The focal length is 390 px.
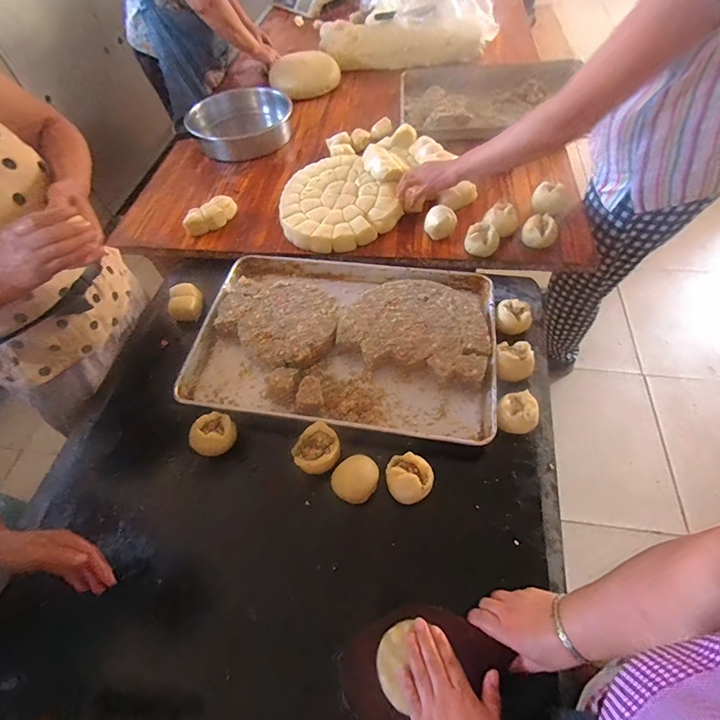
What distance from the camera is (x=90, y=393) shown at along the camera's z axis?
0.815 meters

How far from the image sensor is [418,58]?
1493mm

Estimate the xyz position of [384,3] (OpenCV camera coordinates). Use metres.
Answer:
(0.101, -1.441, 1.578)

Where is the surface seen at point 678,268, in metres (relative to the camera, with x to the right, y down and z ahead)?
(1.598, -0.459, 1.959)

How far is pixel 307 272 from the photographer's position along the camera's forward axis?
0.942m

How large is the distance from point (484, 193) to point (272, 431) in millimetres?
807

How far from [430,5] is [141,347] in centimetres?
150.9

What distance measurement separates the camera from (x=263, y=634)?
55.9cm

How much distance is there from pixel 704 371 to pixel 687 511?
64.8 centimetres

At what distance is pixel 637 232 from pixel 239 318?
0.961 m

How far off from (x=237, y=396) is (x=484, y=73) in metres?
1.363

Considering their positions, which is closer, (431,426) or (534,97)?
(431,426)

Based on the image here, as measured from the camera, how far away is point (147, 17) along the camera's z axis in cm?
124.3

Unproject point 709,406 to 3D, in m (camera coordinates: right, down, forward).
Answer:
(1.317, 0.176, 1.472)

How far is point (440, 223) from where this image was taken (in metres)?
0.915

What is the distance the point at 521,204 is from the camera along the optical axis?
1.018 m

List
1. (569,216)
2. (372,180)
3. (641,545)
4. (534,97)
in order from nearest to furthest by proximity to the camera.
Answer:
1. (569,216)
2. (372,180)
3. (641,545)
4. (534,97)

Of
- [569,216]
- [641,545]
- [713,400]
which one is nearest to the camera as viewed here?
[569,216]

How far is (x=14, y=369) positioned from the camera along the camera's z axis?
71.3 centimetres

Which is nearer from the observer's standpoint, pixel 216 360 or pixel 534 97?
pixel 216 360

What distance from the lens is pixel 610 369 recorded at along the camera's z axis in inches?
62.01

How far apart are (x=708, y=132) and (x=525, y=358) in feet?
1.757

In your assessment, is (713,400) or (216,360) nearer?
(216,360)
